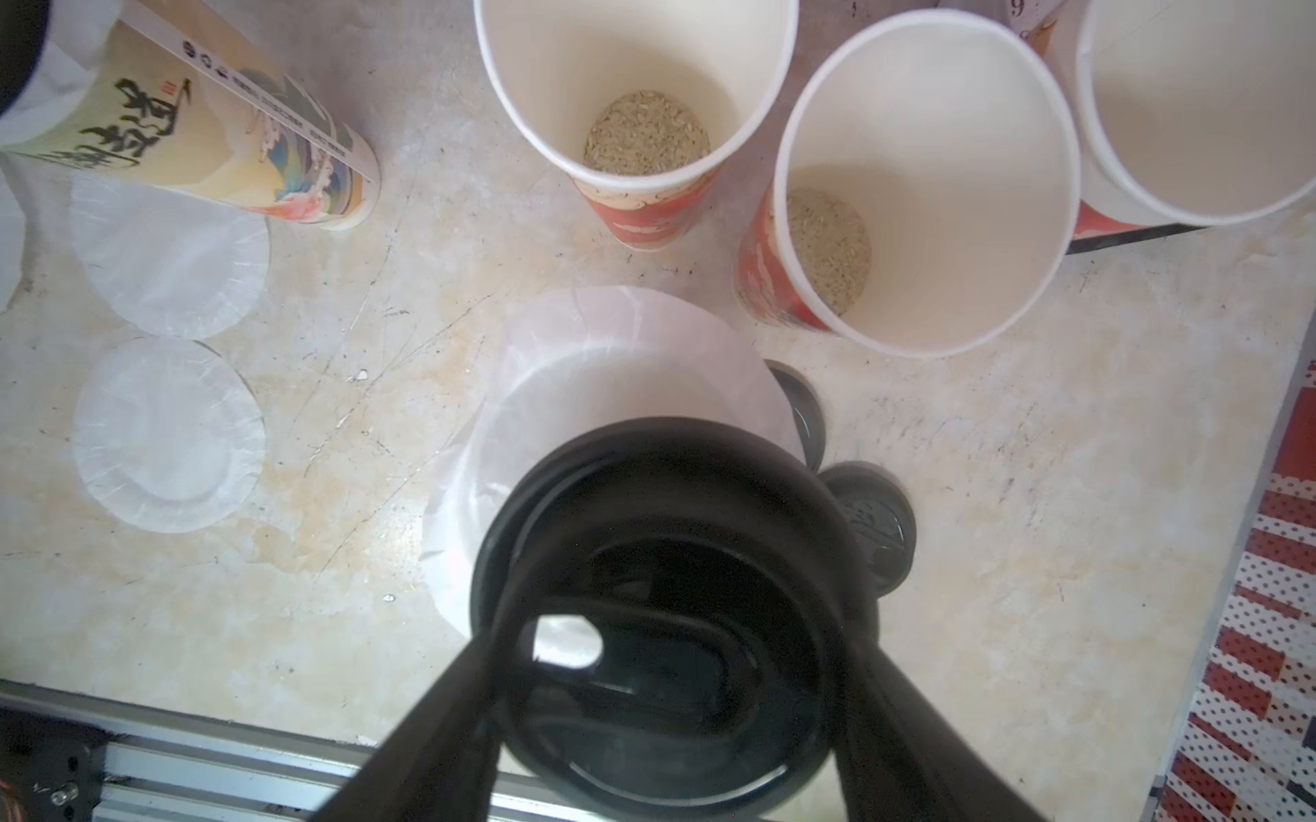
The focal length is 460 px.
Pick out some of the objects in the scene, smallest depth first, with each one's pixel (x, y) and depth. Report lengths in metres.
black plastic lid: [717, 575], 0.087 m
white paper plate: [573, 363], 0.133 m
white paper plate: [173, 264], 0.288 m
black plastic lid: [806, 406], 0.299 m
white paper plate: [168, 437], 0.299 m
black plastic lid: [881, 516], 0.300 m

